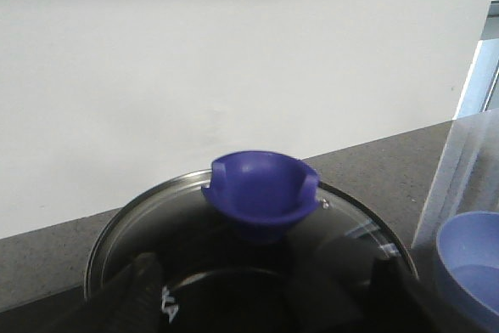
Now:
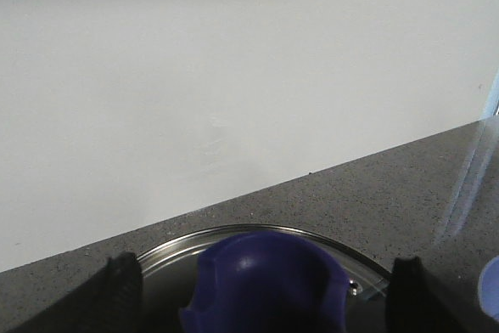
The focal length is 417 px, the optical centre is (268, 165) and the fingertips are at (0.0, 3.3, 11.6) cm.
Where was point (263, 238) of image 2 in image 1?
[259, 154]
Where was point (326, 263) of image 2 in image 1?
[304, 170]
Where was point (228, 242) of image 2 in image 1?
[233, 154]
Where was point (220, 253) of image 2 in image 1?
[227, 161]
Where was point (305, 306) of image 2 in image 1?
[288, 198]
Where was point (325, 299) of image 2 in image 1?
[302, 189]
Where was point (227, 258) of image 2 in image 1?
[232, 165]
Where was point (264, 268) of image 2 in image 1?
[259, 174]
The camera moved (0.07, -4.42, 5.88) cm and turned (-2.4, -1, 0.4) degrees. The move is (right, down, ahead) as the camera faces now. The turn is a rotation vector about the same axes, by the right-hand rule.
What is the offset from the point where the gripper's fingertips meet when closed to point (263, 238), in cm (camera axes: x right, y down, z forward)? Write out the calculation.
Match in image 1: (259, 154)
Lens distortion: small
With the camera's turn undone = (259, 154) rotated by (2.4, 1, -0.4) degrees = (266, 137)
Parallax in y = 137 - 238 = -101 px
Pixels from centre = 137 - 165 = -28 px
Depth = (focal length * move down - pixels from centre * move ahead) / parallax = (417 * (-4.42) - (-28) * 5.88) / (-101) = (-1843.14 - (-164.64)) / (-101) = -1678.5 / (-101) = 16.6 cm
Right of the camera = (x - centre x) * depth / focal length = (263 - 268) * 16.6 / 417 = -0.2 cm
Down from the camera = (y - centre y) * depth / focal length = (238 - 165) * 16.6 / 417 = 2.9 cm
Offset = (right, down, depth) - fingertips = (-0.2, 2.9, 16.6) - (0.0, 3.3, 11.6) = (-0.2, -0.4, 5.0) cm
Between the fingers? no
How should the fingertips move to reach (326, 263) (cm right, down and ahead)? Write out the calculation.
Match in image 1: (304, 170)
Lens distortion: small
With the camera's turn undone = (304, 170) rotated by (2.4, 1, -0.4) degrees = (311, 152)
Parallax in y = 152 - 263 = -111 px
Pixels from centre = 152 - 165 = -13 px
Depth = (focal length * move down - pixels from centre * move ahead) / parallax = (417 * (-4.42) - (-13) * 5.88) / (-111) = (-1843.14 - (-76.44)) / (-111) = -1766.7 / (-111) = 15.9 cm
Right of the camera = (x - centre x) * depth / focal length = (326 - 268) * 15.9 / 417 = 2.2 cm
Down from the camera = (y - centre y) * depth / focal length = (263 - 165) * 15.9 / 417 = 3.7 cm
Offset = (right, down, depth) - fingertips = (2.2, 3.7, 15.9) - (0.0, 3.3, 11.6) = (2.2, 0.4, 4.3) cm
Between the fingers? no
